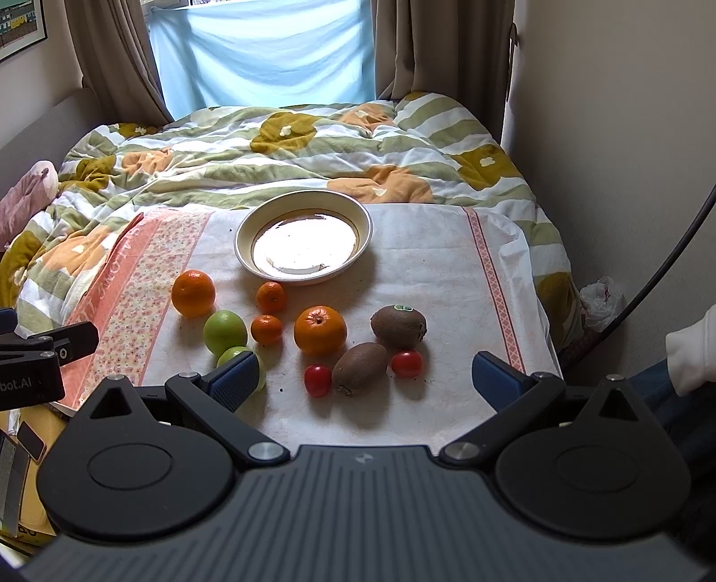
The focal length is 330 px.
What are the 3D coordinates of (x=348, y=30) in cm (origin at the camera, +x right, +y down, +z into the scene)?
(-6.2, -116.5, 127.7)

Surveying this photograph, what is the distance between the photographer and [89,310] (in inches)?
15.11

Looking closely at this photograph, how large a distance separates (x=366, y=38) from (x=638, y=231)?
139.6 cm

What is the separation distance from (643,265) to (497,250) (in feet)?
1.700

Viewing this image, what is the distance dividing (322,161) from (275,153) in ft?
0.617

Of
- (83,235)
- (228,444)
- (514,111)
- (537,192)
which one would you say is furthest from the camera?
(514,111)

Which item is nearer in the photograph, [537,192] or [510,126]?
[537,192]

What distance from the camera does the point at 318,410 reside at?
0.326m

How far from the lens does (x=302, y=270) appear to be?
1.489 ft

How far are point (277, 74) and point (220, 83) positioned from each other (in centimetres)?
31.3

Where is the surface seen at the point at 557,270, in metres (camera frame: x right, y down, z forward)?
(0.437, -0.010, 0.656)

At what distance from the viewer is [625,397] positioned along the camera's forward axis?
6.4cm

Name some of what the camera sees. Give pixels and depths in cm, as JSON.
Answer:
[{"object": "white cloth", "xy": [430, 269], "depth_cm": 45.9}, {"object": "empty cream bowl", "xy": [304, 244], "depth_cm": 48.8}, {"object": "wall", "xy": [627, 134], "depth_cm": 60.9}]

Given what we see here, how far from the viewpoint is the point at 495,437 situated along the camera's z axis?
6.1cm

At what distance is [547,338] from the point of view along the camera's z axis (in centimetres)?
31.4

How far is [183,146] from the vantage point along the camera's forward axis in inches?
42.85

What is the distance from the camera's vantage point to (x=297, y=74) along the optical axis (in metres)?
1.435

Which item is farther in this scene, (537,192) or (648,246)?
(537,192)
